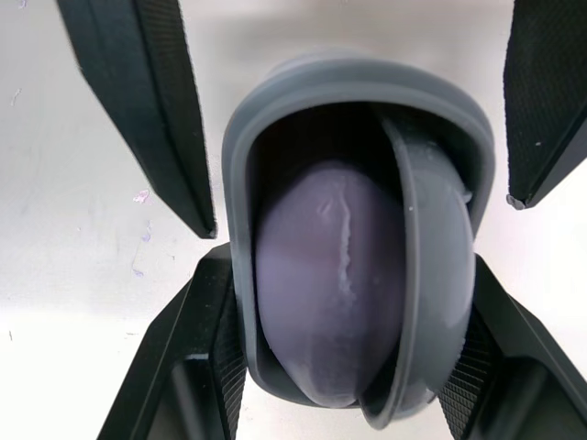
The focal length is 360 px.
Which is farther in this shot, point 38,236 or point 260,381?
point 38,236

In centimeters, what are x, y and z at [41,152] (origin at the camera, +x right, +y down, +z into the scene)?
(-10.8, -2.9, 14.9)

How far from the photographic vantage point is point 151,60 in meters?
0.06

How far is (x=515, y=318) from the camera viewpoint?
0.209 feet

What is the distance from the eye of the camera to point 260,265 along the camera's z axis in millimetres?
61

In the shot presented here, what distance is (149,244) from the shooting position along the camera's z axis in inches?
5.89

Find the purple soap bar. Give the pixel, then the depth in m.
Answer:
(321, 284), 0.055 m

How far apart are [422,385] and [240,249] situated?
37 mm

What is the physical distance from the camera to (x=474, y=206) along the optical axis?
7.0cm

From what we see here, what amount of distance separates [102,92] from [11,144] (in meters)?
0.13

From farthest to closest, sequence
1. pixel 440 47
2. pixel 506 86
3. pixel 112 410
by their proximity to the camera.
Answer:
pixel 440 47, pixel 506 86, pixel 112 410

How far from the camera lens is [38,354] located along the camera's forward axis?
15.0 cm

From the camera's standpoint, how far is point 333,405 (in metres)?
0.06

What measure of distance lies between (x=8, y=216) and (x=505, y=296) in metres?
0.18

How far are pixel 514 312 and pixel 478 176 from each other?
0.086 ft

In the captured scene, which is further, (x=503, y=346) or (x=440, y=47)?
(x=440, y=47)

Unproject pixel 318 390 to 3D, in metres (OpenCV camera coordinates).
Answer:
(0.004, 0.029, 0.061)

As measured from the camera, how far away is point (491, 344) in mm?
59

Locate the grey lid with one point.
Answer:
[431,275]
